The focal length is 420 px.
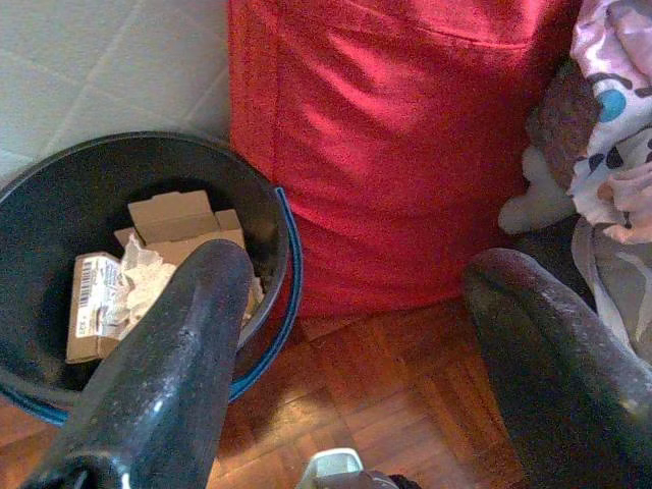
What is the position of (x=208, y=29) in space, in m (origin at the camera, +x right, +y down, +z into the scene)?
(-0.118, -0.215, 0.410)

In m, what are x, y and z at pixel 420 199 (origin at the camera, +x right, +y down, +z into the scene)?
(0.115, -0.056, 0.511)

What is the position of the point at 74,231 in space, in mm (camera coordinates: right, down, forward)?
(-306, -15, 499)

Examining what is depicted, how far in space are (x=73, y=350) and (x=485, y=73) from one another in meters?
0.526

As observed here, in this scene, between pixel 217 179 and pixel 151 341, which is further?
pixel 217 179

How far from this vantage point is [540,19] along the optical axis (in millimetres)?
355

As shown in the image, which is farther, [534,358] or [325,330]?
[325,330]

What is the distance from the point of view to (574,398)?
61 mm

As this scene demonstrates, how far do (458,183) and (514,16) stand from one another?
0.753 feet

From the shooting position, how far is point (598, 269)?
18.06 inches

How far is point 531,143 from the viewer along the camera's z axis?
553 millimetres

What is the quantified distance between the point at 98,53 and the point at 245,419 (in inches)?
18.56

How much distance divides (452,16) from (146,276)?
0.441m

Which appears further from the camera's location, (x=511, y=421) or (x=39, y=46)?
(x=39, y=46)

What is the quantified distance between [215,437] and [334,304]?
1.770 feet

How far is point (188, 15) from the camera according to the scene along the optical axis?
0.392 meters

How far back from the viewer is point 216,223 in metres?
0.538

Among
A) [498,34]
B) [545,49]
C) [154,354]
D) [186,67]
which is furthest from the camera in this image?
[186,67]

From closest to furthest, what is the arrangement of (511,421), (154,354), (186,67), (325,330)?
(154,354)
(511,421)
(186,67)
(325,330)

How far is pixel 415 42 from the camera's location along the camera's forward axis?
0.320 meters

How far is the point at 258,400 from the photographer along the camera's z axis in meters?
0.585

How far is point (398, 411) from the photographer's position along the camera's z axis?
0.596 m

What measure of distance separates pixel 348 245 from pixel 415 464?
315 millimetres
